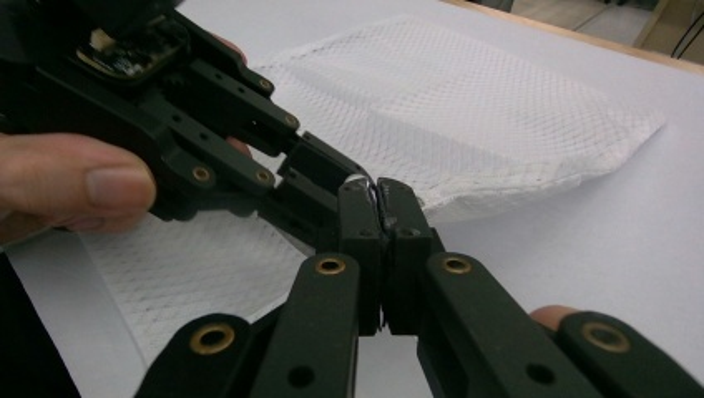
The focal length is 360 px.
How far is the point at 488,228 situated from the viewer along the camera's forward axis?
203mm

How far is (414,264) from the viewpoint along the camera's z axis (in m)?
0.077

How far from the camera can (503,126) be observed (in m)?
0.275

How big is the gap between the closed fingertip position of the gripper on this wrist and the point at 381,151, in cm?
14.4

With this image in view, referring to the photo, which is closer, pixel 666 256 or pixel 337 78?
pixel 666 256

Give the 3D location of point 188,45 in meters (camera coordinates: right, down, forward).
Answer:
(-0.065, -0.061, 0.143)

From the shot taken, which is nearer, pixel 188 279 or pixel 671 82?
pixel 188 279

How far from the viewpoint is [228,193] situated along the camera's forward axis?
0.128m

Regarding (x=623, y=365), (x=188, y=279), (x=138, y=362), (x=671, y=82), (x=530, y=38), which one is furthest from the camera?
(x=530, y=38)

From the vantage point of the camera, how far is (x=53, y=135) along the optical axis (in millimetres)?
102

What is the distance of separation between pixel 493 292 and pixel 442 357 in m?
0.015

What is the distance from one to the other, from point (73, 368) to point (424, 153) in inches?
8.62

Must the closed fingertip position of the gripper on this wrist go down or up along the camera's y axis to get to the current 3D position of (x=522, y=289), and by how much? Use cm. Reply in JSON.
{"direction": "down", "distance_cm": 3.8}

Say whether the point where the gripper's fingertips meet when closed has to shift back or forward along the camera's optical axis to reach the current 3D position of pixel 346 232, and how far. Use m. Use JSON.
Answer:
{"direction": "back", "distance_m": 0.033}

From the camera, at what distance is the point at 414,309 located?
0.255 feet

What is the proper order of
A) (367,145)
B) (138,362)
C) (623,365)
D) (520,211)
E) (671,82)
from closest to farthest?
(623,365) < (138,362) < (520,211) < (367,145) < (671,82)

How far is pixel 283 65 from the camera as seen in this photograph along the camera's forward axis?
0.344 metres

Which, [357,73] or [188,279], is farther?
[357,73]

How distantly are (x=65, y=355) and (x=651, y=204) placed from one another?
31.7 centimetres

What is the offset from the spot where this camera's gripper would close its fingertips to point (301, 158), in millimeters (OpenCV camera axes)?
(-30, -24, 42)

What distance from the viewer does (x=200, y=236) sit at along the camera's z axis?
7.75 inches

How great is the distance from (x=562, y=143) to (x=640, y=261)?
0.102 meters

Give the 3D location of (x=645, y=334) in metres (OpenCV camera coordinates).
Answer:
(0.131, 0.061, 0.160)

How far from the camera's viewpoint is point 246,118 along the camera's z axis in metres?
0.152

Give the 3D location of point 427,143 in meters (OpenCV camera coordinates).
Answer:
(0.054, -0.039, 0.257)

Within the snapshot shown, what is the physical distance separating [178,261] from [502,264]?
167 mm
